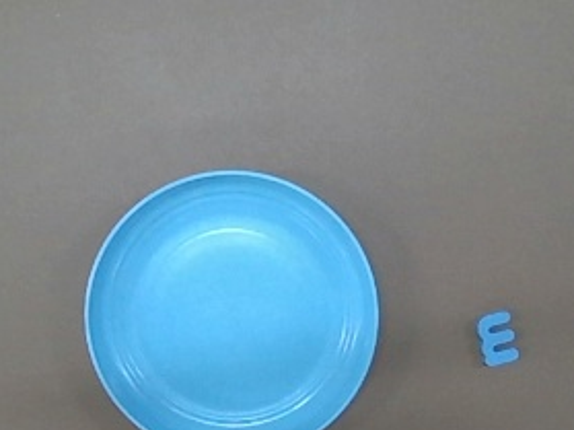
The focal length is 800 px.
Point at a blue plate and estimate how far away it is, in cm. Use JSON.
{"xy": [231, 289], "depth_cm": 55.2}
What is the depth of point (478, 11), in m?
0.540
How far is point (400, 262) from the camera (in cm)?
55.8
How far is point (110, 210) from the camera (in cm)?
55.3
